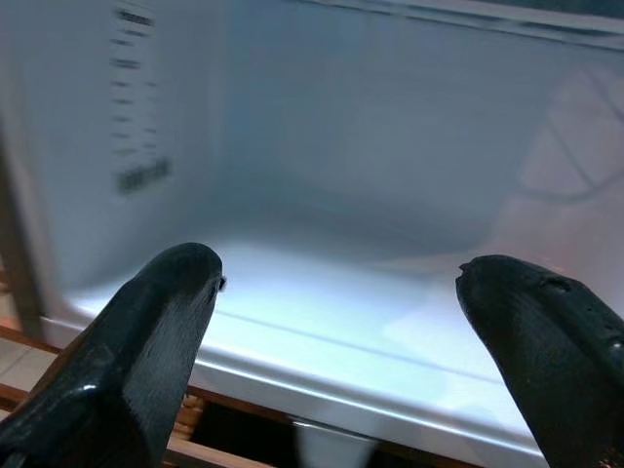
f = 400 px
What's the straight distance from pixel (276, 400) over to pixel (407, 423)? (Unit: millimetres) 67
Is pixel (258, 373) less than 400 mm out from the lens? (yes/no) Yes.
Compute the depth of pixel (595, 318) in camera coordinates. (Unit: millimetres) 65
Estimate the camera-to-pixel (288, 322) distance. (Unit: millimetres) 237
